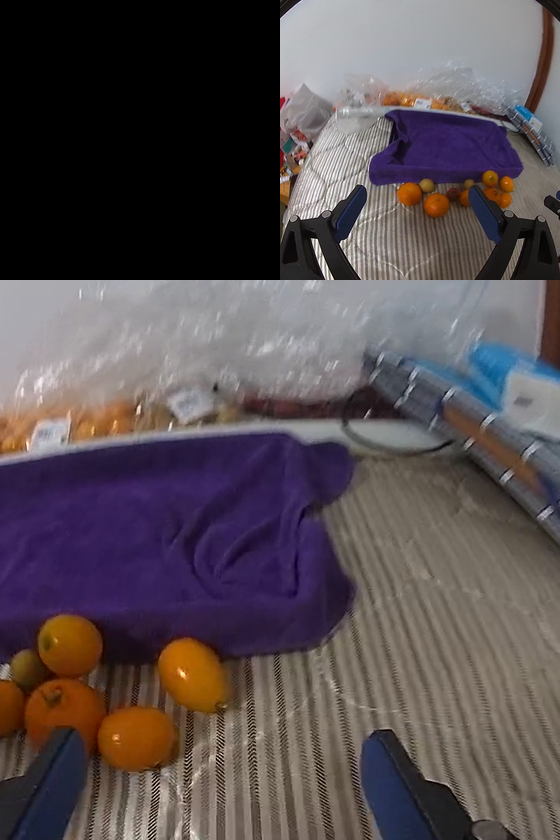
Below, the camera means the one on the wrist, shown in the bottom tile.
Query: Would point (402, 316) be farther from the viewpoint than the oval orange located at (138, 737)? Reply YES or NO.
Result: YES
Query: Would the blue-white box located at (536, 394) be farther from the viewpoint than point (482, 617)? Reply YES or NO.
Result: YES
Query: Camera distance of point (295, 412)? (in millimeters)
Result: The depth is 497 mm.
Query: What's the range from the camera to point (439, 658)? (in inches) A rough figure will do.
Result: It's 10 in away.
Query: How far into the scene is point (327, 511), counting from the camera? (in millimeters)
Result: That's 372 mm.
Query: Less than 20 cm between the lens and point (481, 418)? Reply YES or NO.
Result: NO
